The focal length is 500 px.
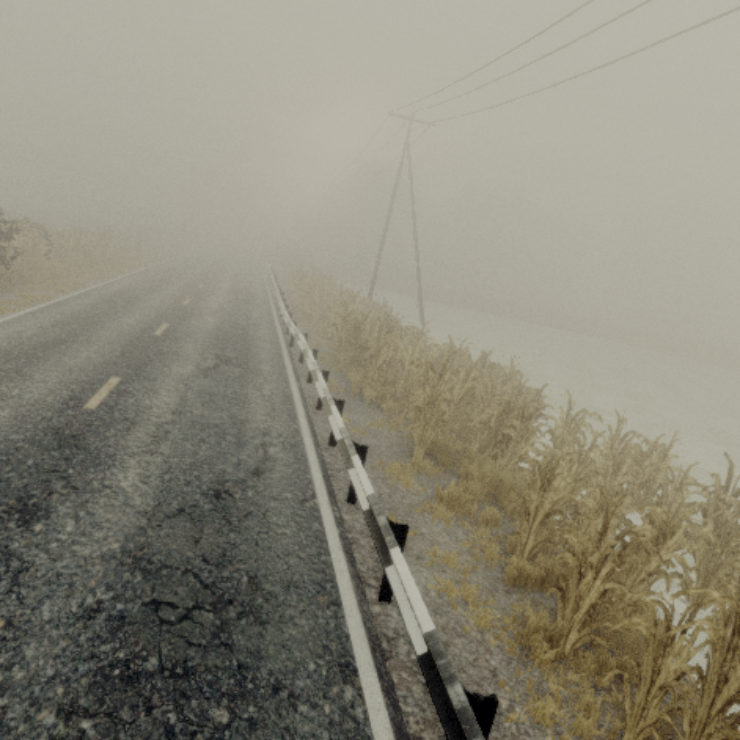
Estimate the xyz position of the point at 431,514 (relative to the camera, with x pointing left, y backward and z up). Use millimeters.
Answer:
(-894, -7713, -2145)

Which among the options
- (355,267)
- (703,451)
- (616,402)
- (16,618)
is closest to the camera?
(16,618)

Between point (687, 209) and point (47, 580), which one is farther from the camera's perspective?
point (687, 209)

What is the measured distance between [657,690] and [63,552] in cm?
526

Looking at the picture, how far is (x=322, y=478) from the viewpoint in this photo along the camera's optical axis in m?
7.71

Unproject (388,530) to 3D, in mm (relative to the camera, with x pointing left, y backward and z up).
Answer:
(-170, -5049, -1563)

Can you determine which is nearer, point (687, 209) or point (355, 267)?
point (355, 267)

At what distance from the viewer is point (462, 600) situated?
5902mm

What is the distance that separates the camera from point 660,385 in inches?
1245

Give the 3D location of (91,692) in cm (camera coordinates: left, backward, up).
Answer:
(194, -350, -223)

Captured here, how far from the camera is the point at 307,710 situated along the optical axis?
3870 millimetres

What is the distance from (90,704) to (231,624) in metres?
1.23

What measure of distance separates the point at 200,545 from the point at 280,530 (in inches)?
39.9

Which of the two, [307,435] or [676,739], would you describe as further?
[307,435]

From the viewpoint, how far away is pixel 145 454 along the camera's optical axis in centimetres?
687

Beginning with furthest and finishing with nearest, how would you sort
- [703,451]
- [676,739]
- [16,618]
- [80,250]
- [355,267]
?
[355,267], [80,250], [703,451], [676,739], [16,618]

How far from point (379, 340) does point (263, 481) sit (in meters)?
7.18

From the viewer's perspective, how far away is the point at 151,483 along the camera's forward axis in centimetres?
623

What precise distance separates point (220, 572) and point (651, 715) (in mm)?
3856

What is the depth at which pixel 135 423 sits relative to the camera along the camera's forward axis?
7.76m
